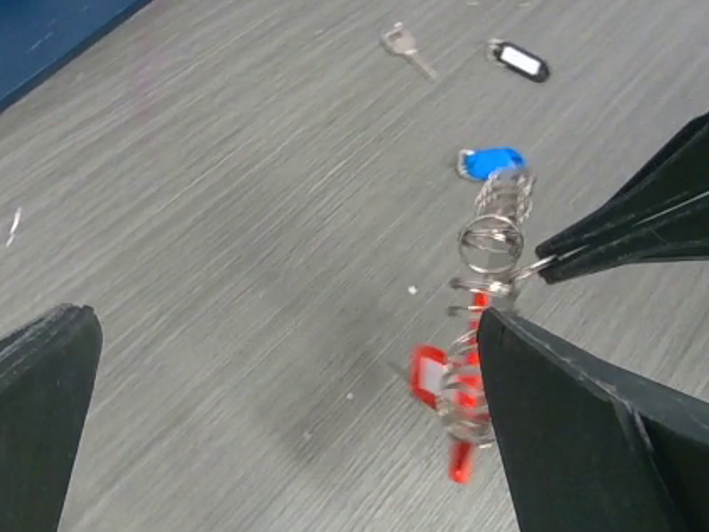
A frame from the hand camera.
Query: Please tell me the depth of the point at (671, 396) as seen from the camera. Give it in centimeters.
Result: 9.7
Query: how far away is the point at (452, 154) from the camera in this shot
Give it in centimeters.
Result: 46.8
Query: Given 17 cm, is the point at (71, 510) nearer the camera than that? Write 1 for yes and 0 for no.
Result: 0
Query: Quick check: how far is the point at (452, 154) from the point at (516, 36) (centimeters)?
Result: 13.9
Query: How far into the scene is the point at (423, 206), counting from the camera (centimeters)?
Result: 44.5
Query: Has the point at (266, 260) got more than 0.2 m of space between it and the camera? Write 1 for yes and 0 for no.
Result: 1
